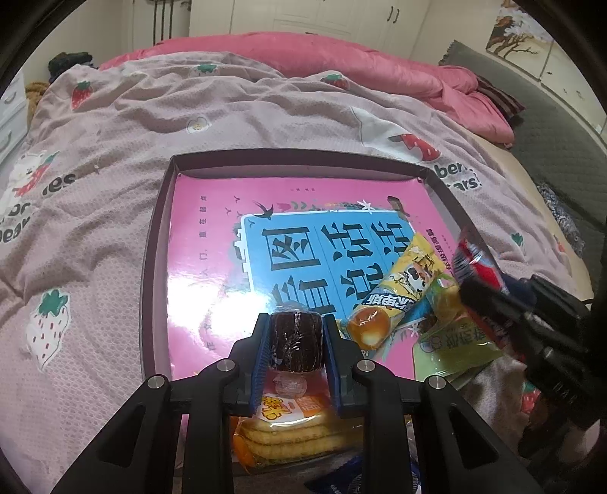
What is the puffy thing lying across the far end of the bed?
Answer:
A pink quilt or comforter
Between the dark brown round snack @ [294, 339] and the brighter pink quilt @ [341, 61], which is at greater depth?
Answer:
The brighter pink quilt, it's more distant.
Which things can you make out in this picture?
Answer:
Box, snack packets, robot grippers, bedding, cabinets
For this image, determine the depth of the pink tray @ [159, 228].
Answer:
It's roughly 14.0 cm from the lens.
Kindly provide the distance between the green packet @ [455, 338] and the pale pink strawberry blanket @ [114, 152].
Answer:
It comes to 37.3 cm.
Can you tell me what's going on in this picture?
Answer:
Two black grippers are handling wrapped snacks at a shallow box with a pink and blue printed inside, set on a bed.
